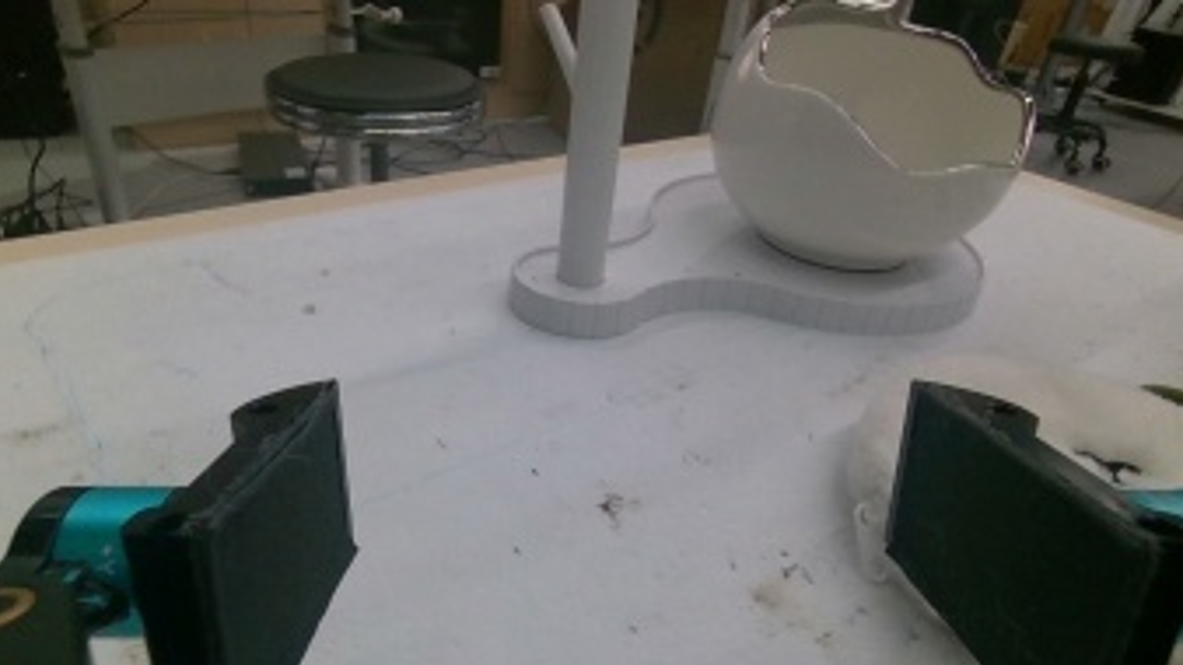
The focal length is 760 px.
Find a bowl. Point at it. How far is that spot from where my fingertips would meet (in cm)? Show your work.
Where the fingertips would meet: at (618, 470), depth ≈ 11.4 cm
Bowl: at (869, 183), depth ≈ 30.3 cm
Forward = object depth - fingertip depth = 30.3 - 11.4 = 18.9 cm
Right of the fingertips ≈ 11.7 cm
Down from the fingertips ≈ -10.2 cm
Straight-line distance = sqrt(forward^2 + right^2 + down^2) = sqrt(18.9^2 + 11.7^2 + (-10.2)^2) = 24.5 cm
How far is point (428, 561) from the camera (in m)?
0.203
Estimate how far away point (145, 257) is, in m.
0.330
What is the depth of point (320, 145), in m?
2.140
